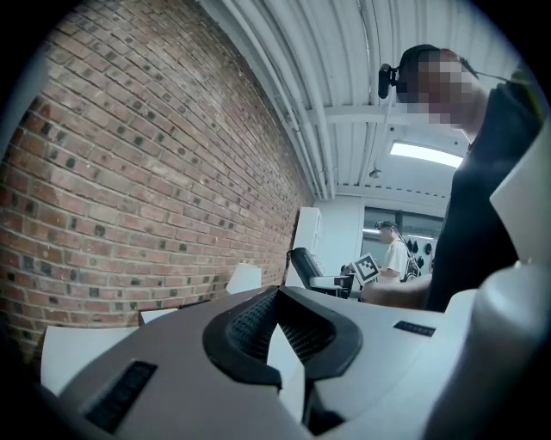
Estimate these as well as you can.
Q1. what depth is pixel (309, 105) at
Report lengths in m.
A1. 1.31 metres.

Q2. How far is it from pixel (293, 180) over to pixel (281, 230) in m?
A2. 0.72 metres.

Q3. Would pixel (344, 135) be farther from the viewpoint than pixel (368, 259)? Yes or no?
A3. Yes.

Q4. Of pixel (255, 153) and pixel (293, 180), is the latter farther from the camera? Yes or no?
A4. Yes.

